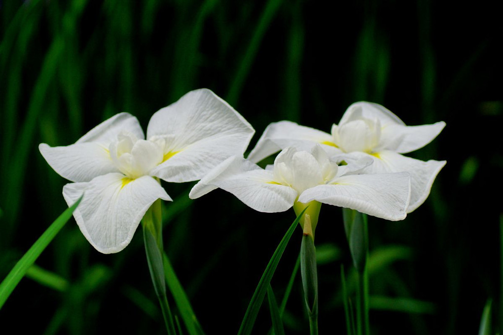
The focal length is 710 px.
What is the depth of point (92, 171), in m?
0.522
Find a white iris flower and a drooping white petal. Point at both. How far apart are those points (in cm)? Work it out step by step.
White iris flower: at (309, 184), depth: about 46.4 cm
Drooping white petal: at (366, 194), depth: about 44.1 cm
Gap across the image: about 3.4 cm
Depth gap = 46.4 - 44.1 = 2.3 cm
Distance = sqrt(gap across the image^2 + depth gap^2) = sqrt(3.4^2 + 2.3^2) = 4.1 cm
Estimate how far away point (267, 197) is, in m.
0.446
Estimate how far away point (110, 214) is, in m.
0.472
